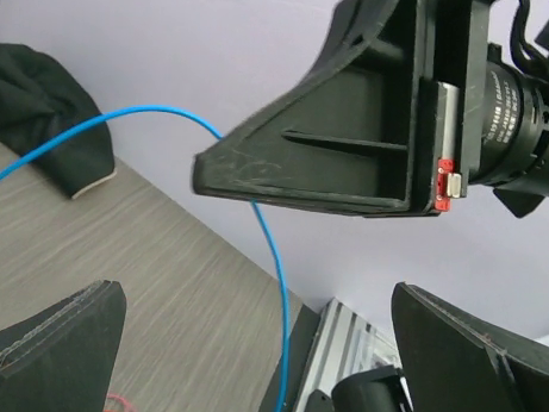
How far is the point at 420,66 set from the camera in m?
0.184

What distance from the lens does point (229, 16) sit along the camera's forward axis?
25.84 inches

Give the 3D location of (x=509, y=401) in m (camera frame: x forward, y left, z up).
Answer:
(0.079, -0.041, -0.034)

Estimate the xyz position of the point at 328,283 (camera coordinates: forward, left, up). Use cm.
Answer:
(75.2, -8.6, -12.6)

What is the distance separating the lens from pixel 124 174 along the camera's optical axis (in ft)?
2.270

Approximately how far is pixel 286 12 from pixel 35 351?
61.8 cm

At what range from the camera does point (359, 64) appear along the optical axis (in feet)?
0.609

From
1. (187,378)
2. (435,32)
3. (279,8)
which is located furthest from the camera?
(279,8)

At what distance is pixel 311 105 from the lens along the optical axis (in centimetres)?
17.9

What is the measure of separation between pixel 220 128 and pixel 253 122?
55.9 centimetres

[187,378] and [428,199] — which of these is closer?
[428,199]

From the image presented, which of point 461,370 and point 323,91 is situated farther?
point 323,91

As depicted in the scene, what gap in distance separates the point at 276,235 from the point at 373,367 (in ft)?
0.811

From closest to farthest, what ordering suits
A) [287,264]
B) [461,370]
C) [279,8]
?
[461,370] < [279,8] < [287,264]

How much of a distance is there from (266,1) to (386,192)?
528 millimetres

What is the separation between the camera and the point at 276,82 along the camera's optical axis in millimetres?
671

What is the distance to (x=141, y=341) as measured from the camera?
0.485 meters

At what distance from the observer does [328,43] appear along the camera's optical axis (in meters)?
0.214

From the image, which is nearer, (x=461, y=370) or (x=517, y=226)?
(x=461, y=370)

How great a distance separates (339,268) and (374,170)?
56.3cm

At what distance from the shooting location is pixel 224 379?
1.674 feet

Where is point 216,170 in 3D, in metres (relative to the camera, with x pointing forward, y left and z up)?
(0.162, 0.020, 0.012)

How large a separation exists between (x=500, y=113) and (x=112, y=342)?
0.576ft
